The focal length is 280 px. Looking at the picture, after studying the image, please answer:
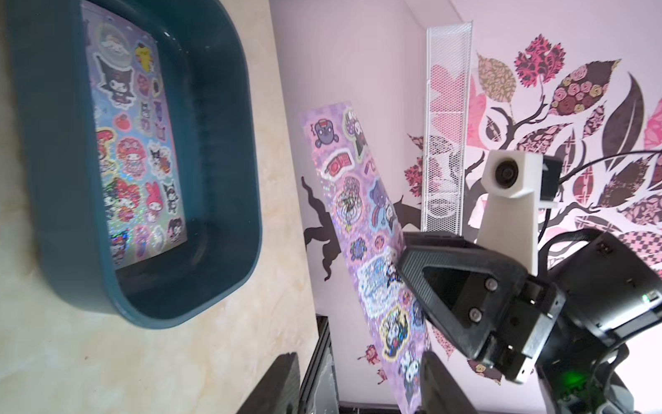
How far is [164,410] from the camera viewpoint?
0.26 metres

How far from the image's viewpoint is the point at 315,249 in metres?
0.71

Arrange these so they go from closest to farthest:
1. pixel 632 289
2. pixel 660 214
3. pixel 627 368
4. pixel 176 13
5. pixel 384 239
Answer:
pixel 384 239
pixel 632 289
pixel 176 13
pixel 660 214
pixel 627 368

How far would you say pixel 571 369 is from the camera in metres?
0.22

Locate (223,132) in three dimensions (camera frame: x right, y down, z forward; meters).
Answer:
(-0.111, -0.073, 0.305)

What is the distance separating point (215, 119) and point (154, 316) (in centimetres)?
19.3

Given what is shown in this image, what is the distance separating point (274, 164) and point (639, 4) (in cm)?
69.4

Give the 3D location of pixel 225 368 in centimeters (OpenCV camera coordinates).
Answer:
(-12.5, 18.2, 34.4)

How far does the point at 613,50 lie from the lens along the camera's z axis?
1.551ft

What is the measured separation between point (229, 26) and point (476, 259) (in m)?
0.29

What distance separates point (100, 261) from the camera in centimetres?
15.4

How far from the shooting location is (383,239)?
15.9 cm

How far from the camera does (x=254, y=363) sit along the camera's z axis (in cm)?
40.4

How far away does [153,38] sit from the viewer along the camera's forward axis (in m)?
0.27

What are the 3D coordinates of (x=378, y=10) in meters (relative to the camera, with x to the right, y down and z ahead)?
(0.095, -0.360, 0.547)

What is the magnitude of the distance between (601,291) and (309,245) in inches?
22.90

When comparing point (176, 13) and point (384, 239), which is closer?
point (384, 239)

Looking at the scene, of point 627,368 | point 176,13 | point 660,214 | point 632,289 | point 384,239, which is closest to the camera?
point 384,239

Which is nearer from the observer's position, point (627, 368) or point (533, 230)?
point (533, 230)

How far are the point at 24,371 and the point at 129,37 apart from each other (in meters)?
0.22

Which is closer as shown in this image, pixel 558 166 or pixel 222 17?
pixel 558 166

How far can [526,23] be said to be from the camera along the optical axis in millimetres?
496

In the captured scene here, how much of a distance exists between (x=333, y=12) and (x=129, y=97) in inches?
18.40
